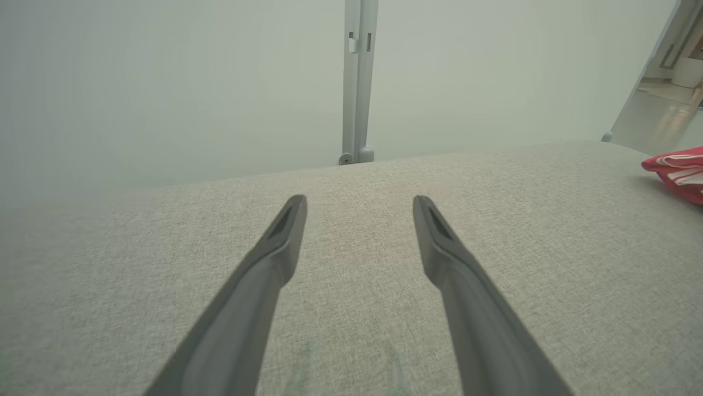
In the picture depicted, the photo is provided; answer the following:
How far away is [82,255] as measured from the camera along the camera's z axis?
20.1 centimetres

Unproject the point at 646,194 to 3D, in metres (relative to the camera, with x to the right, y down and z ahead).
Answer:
(0.362, 0.008, 0.313)

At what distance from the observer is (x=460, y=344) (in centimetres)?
6.5

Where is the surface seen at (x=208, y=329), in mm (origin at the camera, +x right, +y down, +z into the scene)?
(-30, 30, 56)

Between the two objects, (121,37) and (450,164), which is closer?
(450,164)

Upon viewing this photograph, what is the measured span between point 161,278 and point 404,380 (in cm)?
17.2

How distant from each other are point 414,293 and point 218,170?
54.2 cm

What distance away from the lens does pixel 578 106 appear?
0.830m

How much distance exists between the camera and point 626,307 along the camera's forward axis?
0.178 meters

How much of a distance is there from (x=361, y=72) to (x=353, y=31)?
3.27 inches

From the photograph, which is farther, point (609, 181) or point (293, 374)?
point (609, 181)

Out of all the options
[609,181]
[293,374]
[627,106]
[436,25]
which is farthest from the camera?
[627,106]

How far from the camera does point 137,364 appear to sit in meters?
0.138

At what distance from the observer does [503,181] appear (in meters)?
0.322

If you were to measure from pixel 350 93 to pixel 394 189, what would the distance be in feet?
1.212

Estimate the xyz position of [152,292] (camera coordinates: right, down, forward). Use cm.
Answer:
(-13.3, 6.9, 17.5)

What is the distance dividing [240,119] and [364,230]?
1.426ft

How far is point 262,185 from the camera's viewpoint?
11.94 inches

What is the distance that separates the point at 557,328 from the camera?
0.165m

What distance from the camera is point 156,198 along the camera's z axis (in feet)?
0.895

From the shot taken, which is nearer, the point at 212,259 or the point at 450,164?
the point at 212,259

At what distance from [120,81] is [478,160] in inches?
23.92

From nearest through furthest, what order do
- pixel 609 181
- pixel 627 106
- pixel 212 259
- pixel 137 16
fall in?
pixel 212 259, pixel 609 181, pixel 137 16, pixel 627 106
